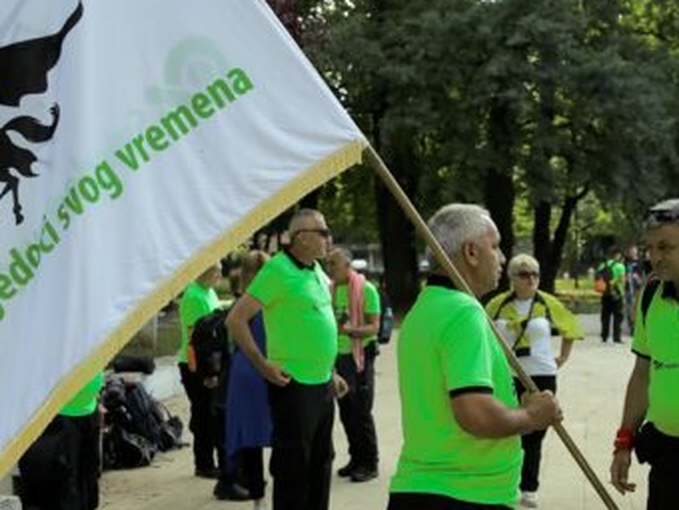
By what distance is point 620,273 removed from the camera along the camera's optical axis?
75.0 ft

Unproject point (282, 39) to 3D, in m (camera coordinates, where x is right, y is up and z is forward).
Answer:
(-0.18, 0.67, 3.70)

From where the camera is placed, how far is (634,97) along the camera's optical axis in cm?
2350

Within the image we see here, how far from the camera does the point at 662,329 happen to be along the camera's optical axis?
4606mm

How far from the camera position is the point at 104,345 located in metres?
3.30

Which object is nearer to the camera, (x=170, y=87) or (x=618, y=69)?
(x=170, y=87)

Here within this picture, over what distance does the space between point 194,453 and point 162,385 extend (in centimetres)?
402

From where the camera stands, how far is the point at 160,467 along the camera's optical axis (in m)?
10.0

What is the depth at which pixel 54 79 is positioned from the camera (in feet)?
11.2

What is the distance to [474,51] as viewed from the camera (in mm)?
24478

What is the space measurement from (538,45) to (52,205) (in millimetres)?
21373

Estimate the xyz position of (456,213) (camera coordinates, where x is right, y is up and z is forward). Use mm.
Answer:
(379, 136, 3879)

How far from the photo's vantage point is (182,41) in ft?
11.8

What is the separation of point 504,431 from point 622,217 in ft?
90.0

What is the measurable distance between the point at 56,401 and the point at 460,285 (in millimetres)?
1260

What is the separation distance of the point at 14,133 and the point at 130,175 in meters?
0.35

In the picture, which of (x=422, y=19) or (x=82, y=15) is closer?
(x=82, y=15)

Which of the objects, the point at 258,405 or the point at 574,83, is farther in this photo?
the point at 574,83

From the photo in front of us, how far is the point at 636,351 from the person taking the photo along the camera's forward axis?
494 centimetres

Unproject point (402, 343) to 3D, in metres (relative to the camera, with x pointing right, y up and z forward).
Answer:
(0.21, -0.29, 3.91)

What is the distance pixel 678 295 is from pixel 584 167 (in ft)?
69.8

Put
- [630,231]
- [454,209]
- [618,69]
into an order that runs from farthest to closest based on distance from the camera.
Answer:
1. [630,231]
2. [618,69]
3. [454,209]

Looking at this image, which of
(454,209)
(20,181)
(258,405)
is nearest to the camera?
(20,181)
